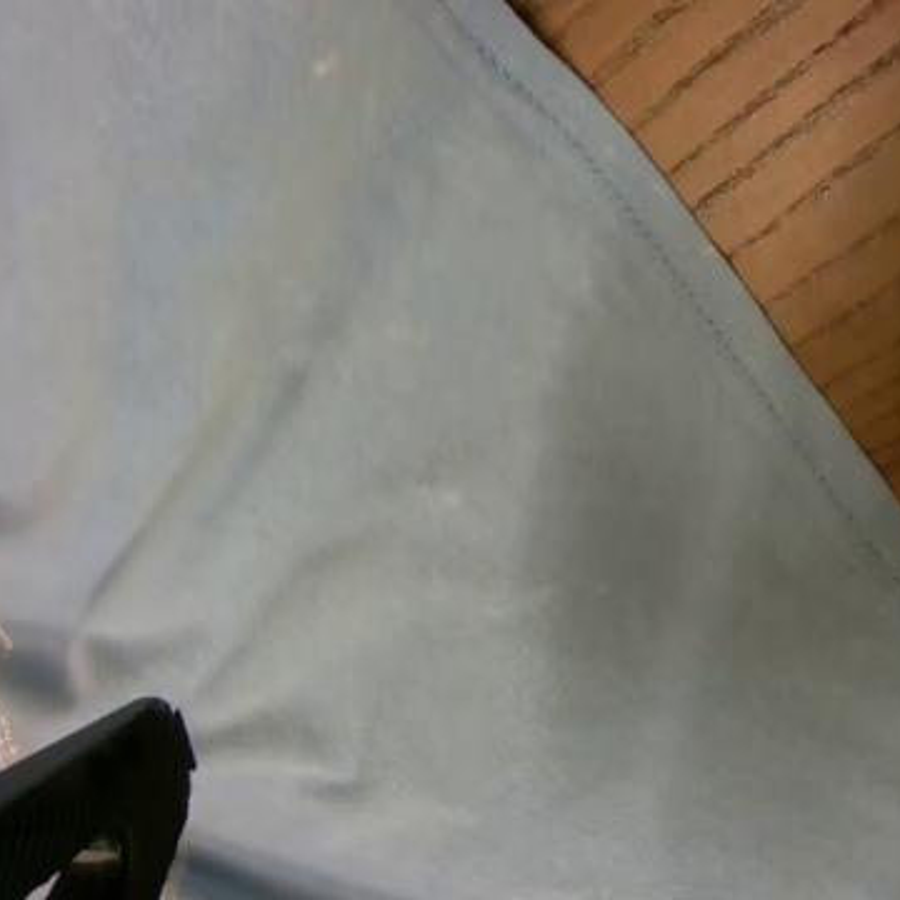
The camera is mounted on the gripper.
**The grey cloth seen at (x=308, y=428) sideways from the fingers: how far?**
6.3 cm to the left

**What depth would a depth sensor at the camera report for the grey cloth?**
Roughly 19.7 cm

